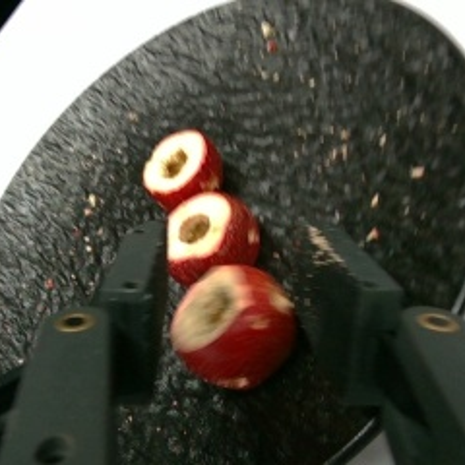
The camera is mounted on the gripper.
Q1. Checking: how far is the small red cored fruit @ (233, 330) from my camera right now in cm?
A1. roughly 8.6 cm

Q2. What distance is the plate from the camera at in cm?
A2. roughly 14.3 cm

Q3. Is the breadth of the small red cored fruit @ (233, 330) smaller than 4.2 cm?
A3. yes

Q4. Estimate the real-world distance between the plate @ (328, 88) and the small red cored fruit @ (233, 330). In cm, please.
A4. roughly 9.6 cm

